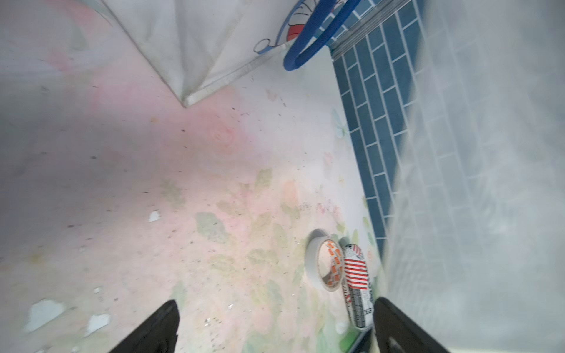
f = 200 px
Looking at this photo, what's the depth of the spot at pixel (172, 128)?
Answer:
243 millimeters from the camera.
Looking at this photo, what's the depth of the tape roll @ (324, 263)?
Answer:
397 millimeters from the camera.
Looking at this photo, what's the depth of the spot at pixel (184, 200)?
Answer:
236 millimeters from the camera.
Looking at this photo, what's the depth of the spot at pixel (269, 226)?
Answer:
317 millimeters from the camera.
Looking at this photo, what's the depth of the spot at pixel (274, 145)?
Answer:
363 millimeters from the camera.
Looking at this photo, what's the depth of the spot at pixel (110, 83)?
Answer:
208 millimeters from the camera.
